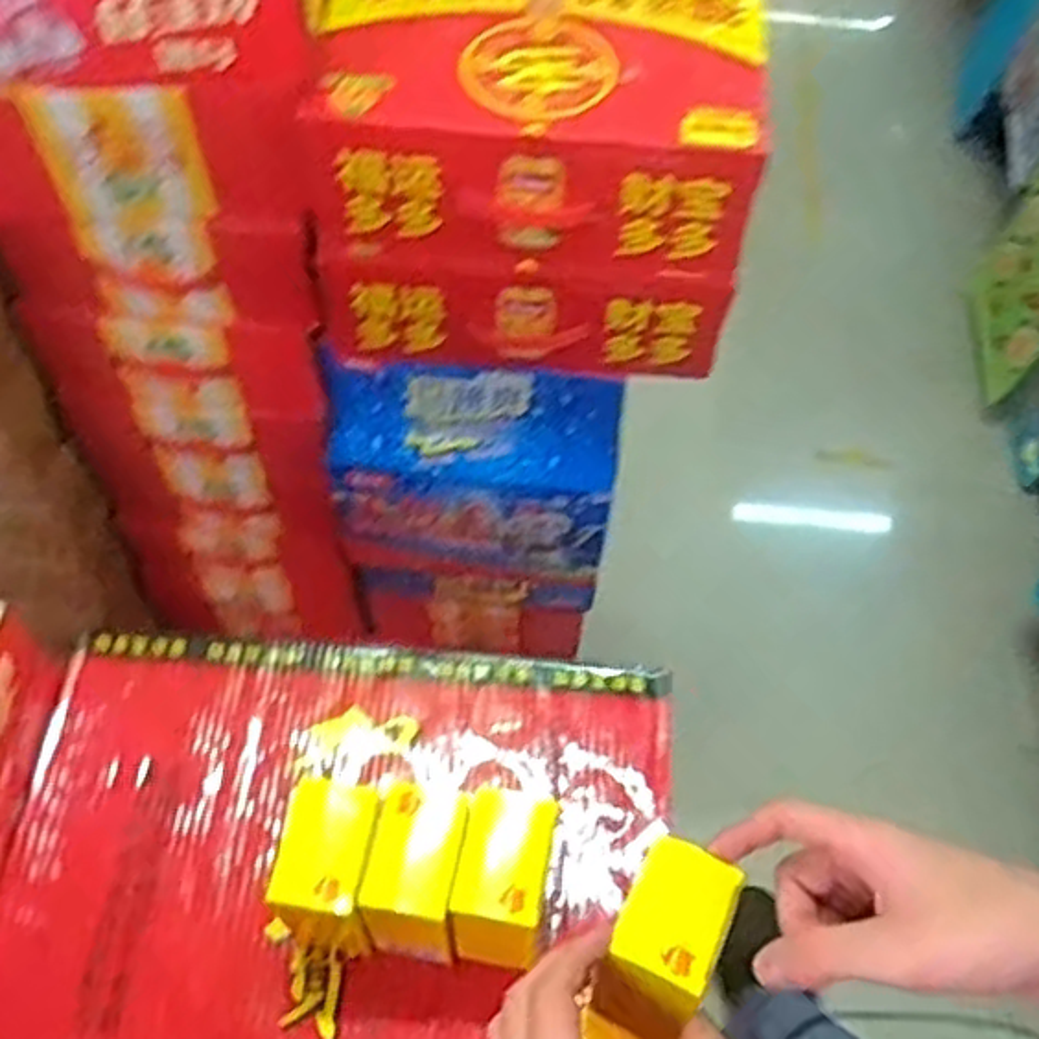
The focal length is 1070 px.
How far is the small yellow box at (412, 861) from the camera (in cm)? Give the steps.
Endpoints: (420, 784), (402, 954)
True size ≈ 9.6 cm
Size in the image = √((420 - 402)² + (954 - 784)²) = 171 px
Depth = focal length · true size / size in the image = 1070 · 9.6 / 171 = 60.1 cm
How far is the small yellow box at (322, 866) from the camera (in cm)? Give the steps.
Endpoints: (327, 778), (317, 945)
True size ≈ 9.4 cm
Size in the image = √((327 - 317)² + (945 - 778)²) = 167 px
Depth = focal length · true size / size in the image = 1070 · 9.4 / 167 = 60.2 cm
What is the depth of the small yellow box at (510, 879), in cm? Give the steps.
Endpoints: (514, 791), (487, 965)
True size ≈ 9.8 cm
Size in the image = √((514 - 487)² + (965 - 791)²) = 176 px
Depth = focal length · true size / size in the image = 1070 · 9.8 / 176 = 59.6 cm
